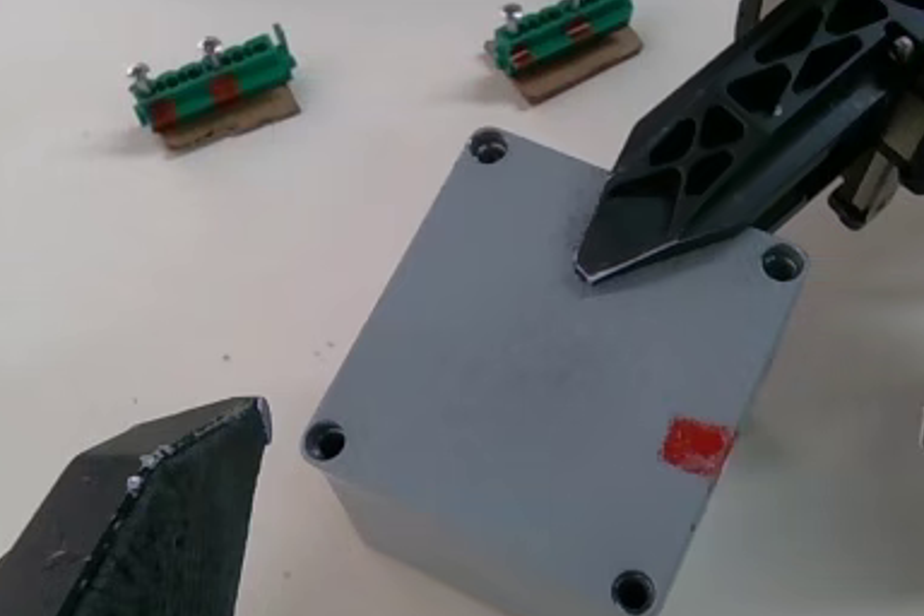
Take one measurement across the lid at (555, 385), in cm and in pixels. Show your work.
Physical size ≈ 7.2 cm
Opposite edges: (380, 297), (722, 469)
Size in pixels = √((722 - 380)² + (469 - 297)²) = 383 px
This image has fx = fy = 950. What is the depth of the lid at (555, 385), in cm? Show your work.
Distance from the camera = focal length × physical size / size in pixels = 950 × 7.2 / 383 = 17.9 cm
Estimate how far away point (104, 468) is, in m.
0.074
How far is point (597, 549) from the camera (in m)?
0.163
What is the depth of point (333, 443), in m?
0.179
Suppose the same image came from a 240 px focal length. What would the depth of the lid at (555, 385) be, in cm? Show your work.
Distance from the camera = focal length × physical size / size in pixels = 240 × 7.2 / 383 = 4.5 cm
